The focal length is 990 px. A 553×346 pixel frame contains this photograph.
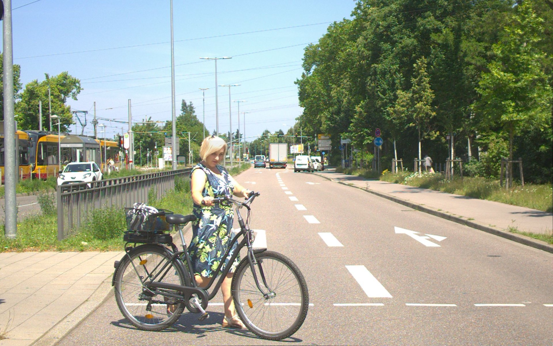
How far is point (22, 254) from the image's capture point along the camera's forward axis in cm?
1446

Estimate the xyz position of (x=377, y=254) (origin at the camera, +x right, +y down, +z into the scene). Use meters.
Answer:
(1.60, 1.30, 15.30)

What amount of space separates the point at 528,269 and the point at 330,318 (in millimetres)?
4992

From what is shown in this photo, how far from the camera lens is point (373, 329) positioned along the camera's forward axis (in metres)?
8.71

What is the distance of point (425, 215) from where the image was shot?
26.0m

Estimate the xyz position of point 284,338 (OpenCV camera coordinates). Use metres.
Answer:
(0.08, 1.36, 7.99)

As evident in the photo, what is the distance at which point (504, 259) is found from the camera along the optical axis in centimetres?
1462

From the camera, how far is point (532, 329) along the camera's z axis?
8.69m

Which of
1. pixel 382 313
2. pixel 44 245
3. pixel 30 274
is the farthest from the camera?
pixel 44 245

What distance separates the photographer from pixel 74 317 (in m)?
8.95

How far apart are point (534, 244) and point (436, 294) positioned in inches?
260

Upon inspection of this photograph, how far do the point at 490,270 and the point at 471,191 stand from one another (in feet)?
72.8

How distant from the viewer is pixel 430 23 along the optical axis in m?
58.6

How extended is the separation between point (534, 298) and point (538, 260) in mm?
4115

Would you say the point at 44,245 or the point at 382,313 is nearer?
the point at 382,313

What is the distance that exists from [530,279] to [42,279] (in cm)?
593

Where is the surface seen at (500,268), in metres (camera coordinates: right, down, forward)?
(3.06, 1.33, 13.35)

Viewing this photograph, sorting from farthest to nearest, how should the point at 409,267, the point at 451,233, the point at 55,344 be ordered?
the point at 451,233 → the point at 409,267 → the point at 55,344

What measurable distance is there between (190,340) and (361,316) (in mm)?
1959

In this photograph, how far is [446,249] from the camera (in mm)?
16235

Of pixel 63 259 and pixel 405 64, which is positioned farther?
pixel 405 64

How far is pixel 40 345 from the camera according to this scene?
25.2ft
